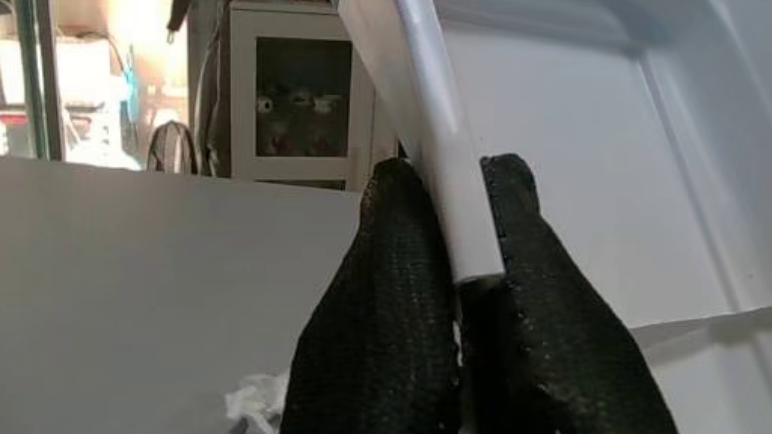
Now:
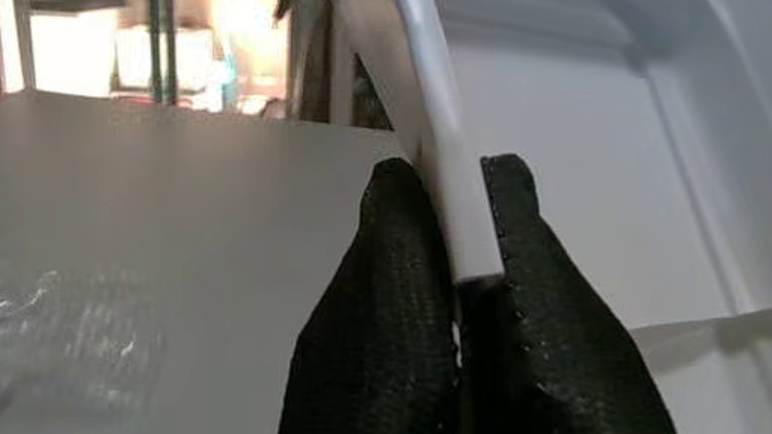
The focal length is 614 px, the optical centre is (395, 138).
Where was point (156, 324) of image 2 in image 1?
out of view
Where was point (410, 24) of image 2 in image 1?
moved
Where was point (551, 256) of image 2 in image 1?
on the gripper
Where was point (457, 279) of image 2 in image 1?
on the gripper
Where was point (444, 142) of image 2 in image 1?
moved
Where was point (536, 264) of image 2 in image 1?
on the gripper
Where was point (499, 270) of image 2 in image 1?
on the gripper
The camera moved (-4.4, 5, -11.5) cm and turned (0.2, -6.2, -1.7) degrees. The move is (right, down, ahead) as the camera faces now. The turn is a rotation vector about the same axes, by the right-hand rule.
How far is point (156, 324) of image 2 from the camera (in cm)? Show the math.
Same point in image 1: out of view, so can't triangulate
Depth by eye ≈ 38.1 cm
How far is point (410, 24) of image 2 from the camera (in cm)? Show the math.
Same point in image 1: it moved, so can't triangulate
Depth by eye ≈ 8.4 cm
